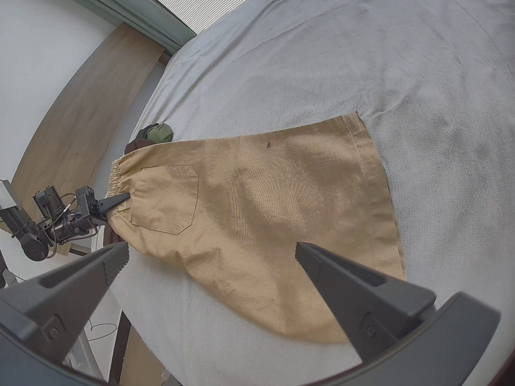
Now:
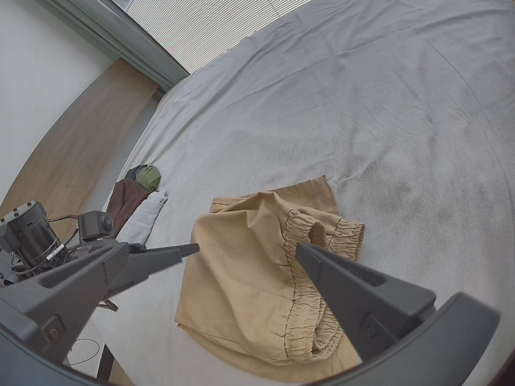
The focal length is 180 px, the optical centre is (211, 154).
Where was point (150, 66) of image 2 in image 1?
[155, 28]
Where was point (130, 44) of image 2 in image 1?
[132, 7]
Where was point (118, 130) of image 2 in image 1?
[126, 95]
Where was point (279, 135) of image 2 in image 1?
[302, 76]
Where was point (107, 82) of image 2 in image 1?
[111, 47]
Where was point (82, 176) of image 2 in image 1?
[92, 143]
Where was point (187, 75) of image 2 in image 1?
[194, 35]
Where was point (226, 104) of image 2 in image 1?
[240, 54]
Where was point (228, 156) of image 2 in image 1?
[247, 102]
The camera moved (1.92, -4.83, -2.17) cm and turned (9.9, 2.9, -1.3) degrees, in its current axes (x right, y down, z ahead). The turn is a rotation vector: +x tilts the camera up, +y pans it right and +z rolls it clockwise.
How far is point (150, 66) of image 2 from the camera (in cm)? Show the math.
Same point in image 1: (155, 28)
Lens distortion: too large to triangulate
Depth by eye ≈ 122.6 cm
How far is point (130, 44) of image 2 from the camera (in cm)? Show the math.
Same point in image 1: (132, 7)
Lens distortion: too large to triangulate
Depth by eye ≈ 107.9 cm
